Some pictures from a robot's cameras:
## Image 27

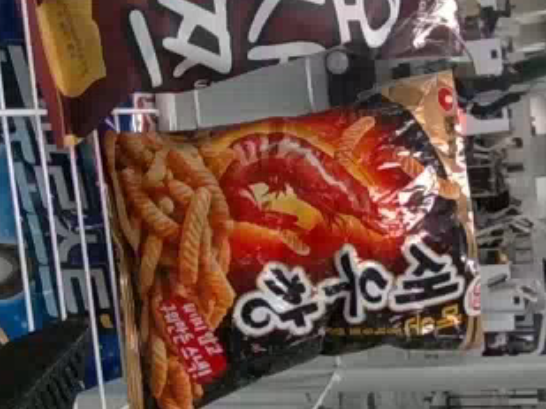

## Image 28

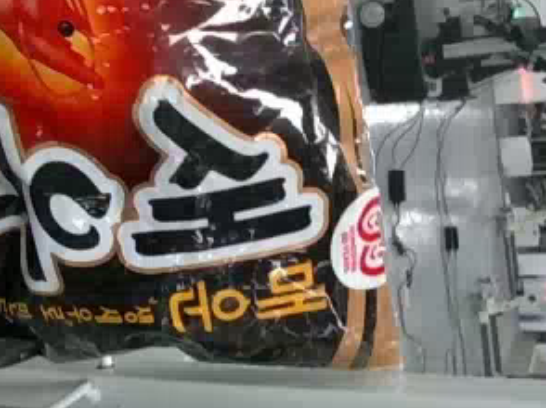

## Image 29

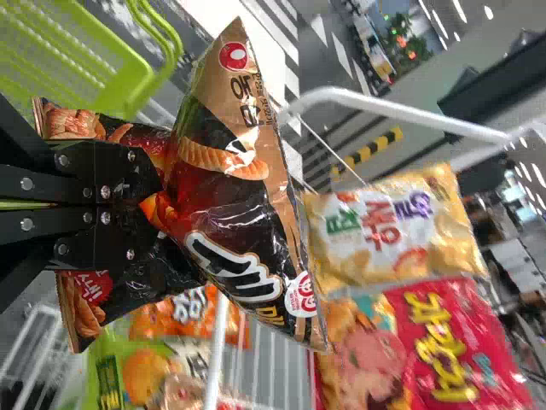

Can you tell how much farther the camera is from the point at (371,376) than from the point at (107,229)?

Close to 22.9 cm.

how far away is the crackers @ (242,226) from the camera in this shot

It's about 14.1 cm away.

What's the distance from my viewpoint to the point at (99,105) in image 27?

Close to 35.9 cm.

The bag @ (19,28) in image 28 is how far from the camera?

That's 15.6 cm.

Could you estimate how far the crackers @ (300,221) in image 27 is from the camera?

It's about 38.5 cm away.

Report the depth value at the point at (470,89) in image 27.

The point at (470,89) in image 27 sits about 426.2 cm away.

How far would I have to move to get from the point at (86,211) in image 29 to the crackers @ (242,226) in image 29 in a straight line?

Somewhere around 6.2 cm.

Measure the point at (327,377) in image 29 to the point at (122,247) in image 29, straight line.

Around 32.5 cm, point to point.

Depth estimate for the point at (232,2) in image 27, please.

I'd say 34.9 cm.

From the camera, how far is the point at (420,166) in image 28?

Approximately 529.9 cm.

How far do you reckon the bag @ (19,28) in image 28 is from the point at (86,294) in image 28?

I get 6.2 cm.

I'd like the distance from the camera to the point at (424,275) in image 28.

That's 526.0 cm.

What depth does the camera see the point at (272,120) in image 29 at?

Around 15.1 cm.

